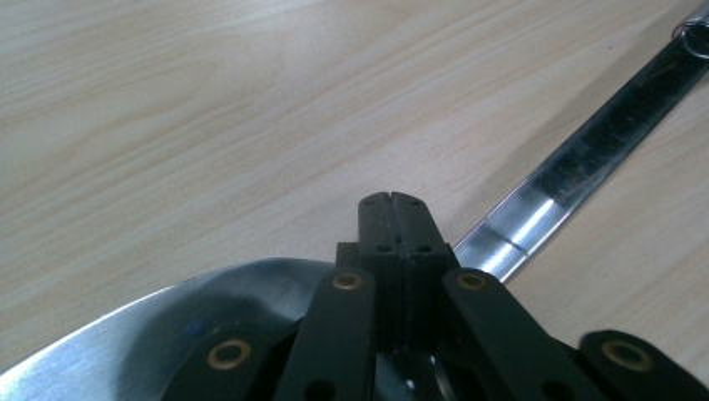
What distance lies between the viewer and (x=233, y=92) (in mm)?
131

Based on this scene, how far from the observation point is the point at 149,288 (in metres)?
0.096

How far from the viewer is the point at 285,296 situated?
0.295ft

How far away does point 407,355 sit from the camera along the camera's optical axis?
0.251 feet

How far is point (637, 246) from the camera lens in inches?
4.54

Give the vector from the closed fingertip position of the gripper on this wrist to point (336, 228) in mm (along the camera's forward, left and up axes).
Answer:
(1, 16, -2)

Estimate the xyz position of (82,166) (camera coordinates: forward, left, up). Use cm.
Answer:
(11.8, 8.9, 1.1)

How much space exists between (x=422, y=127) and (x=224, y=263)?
7.9 centimetres

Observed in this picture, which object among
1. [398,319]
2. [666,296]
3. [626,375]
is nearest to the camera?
[626,375]

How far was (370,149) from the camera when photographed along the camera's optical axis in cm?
12.5

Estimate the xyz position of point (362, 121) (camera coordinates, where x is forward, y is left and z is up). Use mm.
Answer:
(129, -3, 28)

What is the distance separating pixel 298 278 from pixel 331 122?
60mm

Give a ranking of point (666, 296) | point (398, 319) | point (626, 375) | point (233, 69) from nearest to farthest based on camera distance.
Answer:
1. point (626, 375)
2. point (398, 319)
3. point (666, 296)
4. point (233, 69)

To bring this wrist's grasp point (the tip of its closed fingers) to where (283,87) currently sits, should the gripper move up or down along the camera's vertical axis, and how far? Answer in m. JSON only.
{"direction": "up", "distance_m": 0.048}

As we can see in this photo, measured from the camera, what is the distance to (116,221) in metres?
0.111

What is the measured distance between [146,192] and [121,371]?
5.5 cm

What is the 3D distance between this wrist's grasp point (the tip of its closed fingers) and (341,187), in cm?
1.9

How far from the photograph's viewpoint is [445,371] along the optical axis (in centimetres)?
7.2

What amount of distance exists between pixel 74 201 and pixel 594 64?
0.195 meters

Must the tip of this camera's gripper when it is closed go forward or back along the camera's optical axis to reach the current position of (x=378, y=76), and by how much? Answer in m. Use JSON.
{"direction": "forward", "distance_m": 0.024}

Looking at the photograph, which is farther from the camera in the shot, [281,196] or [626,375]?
[281,196]

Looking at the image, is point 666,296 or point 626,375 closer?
point 626,375

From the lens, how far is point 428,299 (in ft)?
0.250

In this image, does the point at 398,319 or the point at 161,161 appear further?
the point at 161,161

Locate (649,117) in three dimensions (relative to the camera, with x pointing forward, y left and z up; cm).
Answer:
(13.4, -11.1, 3.1)

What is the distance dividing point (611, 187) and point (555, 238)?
30mm

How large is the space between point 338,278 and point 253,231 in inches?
1.94
